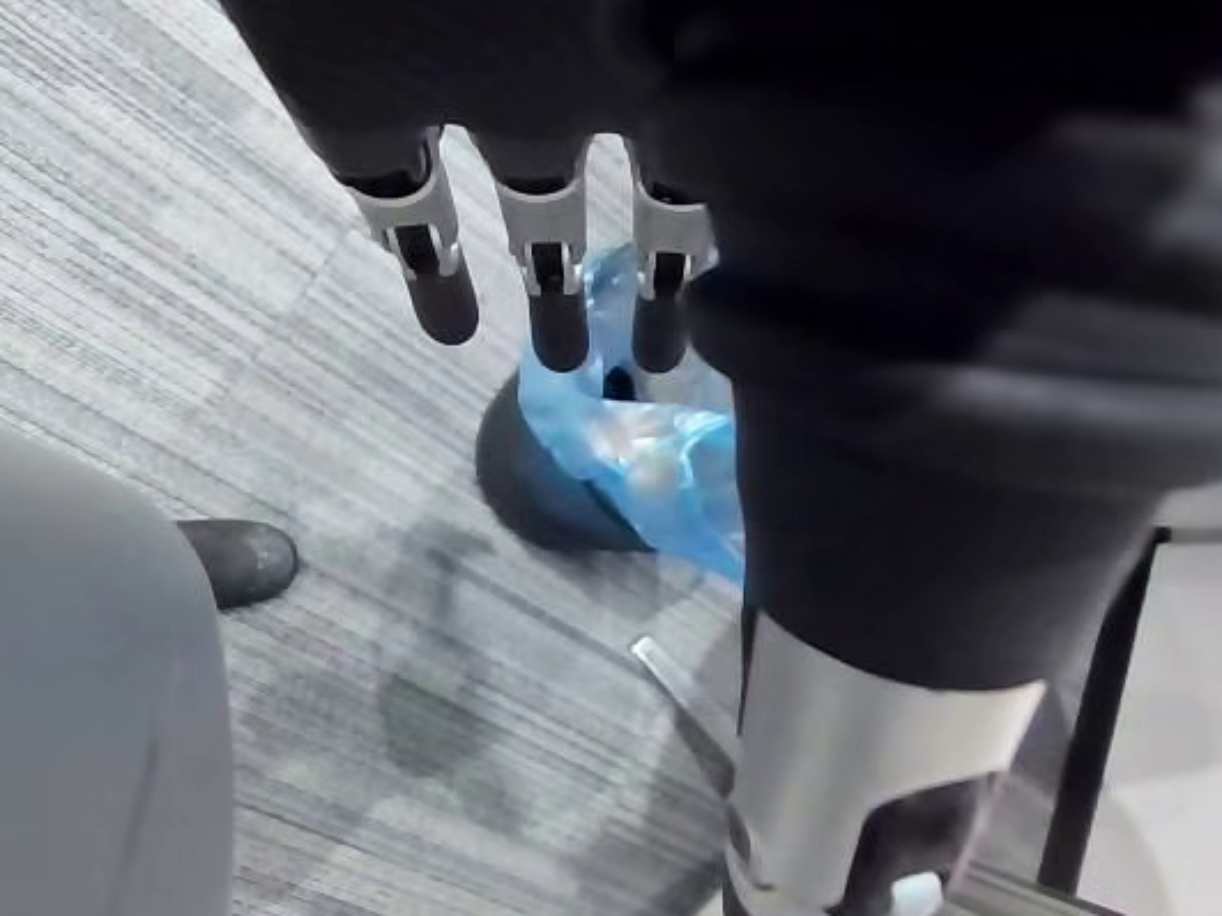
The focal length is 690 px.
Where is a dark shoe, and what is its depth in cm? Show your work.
Position in the image: (247, 555)
Edges: (228, 520), (267, 599)
Size in pixels = sqrt((267 - 228)^2 + (599 - 520)^2) = 88 px
Actual size ≈ 6.4 cm
Depth = focal length * actual size / size in pixels = 690 * 6.4 / 88 = 50.2 cm
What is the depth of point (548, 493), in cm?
63.6
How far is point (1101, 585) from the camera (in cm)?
7.3
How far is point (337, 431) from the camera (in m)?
0.560
